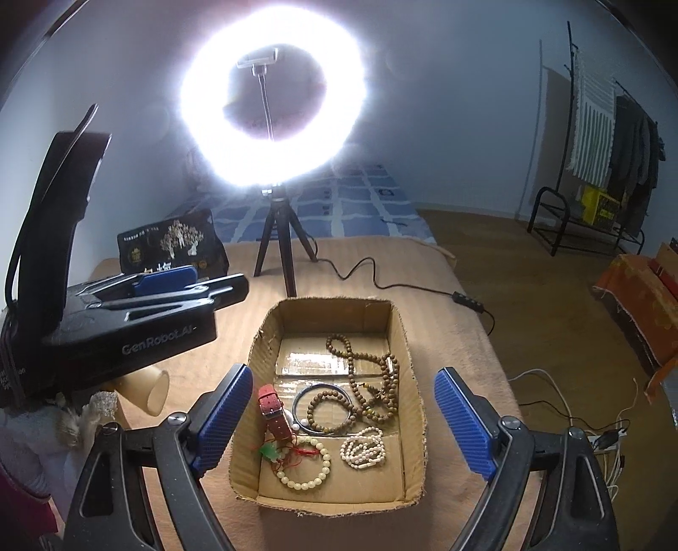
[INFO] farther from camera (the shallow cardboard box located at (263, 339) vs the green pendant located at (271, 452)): the shallow cardboard box
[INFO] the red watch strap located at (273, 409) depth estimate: 235 millimetres
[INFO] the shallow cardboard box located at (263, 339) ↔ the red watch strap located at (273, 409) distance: 107 millimetres
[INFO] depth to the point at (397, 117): 1335 millimetres
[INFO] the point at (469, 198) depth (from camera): 1658 millimetres
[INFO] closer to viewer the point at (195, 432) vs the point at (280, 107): the point at (195, 432)
